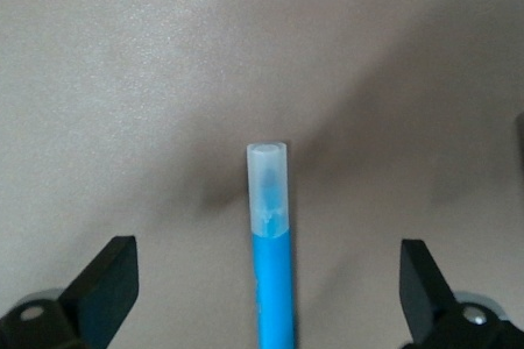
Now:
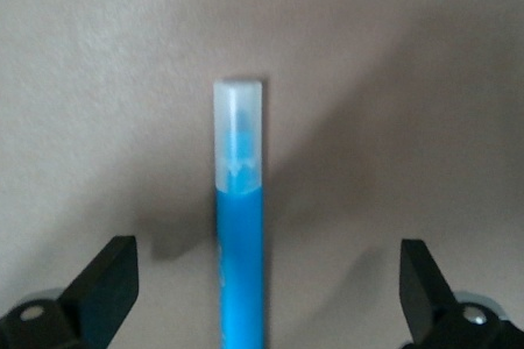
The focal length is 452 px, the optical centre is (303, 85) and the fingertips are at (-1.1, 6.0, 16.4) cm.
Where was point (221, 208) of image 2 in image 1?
[257, 247]
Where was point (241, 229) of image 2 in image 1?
[274, 265]
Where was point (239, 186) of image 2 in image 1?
[271, 231]
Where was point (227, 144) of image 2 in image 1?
[260, 198]
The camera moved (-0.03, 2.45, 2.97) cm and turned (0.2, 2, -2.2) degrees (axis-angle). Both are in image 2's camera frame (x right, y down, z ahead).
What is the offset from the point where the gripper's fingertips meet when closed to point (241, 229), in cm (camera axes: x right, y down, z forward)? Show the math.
Match in image 1: (274, 265)
Lens distortion: small
Corrected for the turn = (274, 265) rotated by (-0.2, -2, 2.2) degrees = (251, 266)
Disparity in y = 266 − 229 = 37 px
Pixels from centre = 266 − 85 = 181 px
Depth = (focal length × move down − pixels from centre × move ahead) ÷ disparity = (452 × 2.45 − 181 × 2.97) ÷ 37 = (1107.4 − 537.57) ÷ 37 = 569.83 ÷ 37 = 15.4 cm
Right of the camera = (x − centre x) × depth ÷ focal length = (241 − 303) × 15.4 ÷ 452 = -2.1 cm
Down from the camera = (y − centre y) × depth ÷ focal length = (229 − 85) × 15.4 ÷ 452 = 4.9 cm
From the fingertips = (right, down, depth) − fingertips = (-2.1, 4.9, 15.4) − (-1.1, 6.0, 16.4) = (-1.0, -1.1, -1.0) cm
Between the fingers? maybe
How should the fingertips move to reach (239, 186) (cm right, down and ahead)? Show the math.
Match in image 1: (271, 231)
Lens distortion: small
Corrected for the turn = (271, 231) rotated by (-0.2, -2, 2.2) degrees = (249, 232)
Disparity in y = 232 − 186 = 46 px
Pixels from centre = 232 − 85 = 147 px
Depth = (focal length × move down − pixels from centre × move ahead) ÷ disparity = (452 × 2.45 − 147 × 2.97) ÷ 46 = (1107.4 − 436.59) ÷ 46 = 670.81 ÷ 46 = 14.6 cm
Right of the camera = (x − centre x) × depth ÷ focal length = (239 − 303) × 14.6 ÷ 452 = -2.1 cm
Down from the camera = (y − centre y) × depth ÷ focal length = (186 − 85) × 14.6 ÷ 452 = 3.3 cm
From the fingertips = (right, down, depth) − fingertips = (-2.1, 3.3, 14.6) − (-1.1, 6.0, 16.4) = (-1.0, -2.7, -1.8) cm
Between the fingers? no
